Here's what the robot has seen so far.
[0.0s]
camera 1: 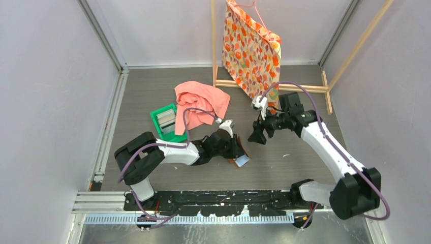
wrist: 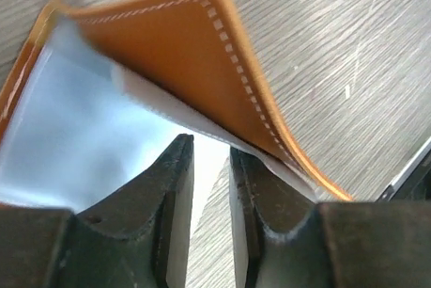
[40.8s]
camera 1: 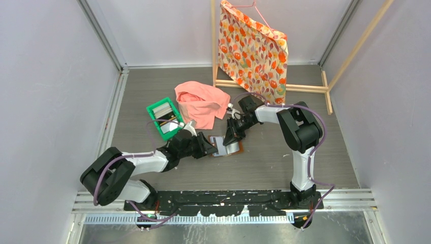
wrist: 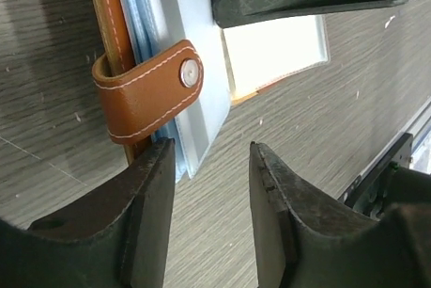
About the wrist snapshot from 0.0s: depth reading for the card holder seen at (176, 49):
0.10 meters
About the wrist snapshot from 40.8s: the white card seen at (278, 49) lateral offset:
0.03 meters to the right
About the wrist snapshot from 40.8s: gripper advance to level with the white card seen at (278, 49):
0.07 meters
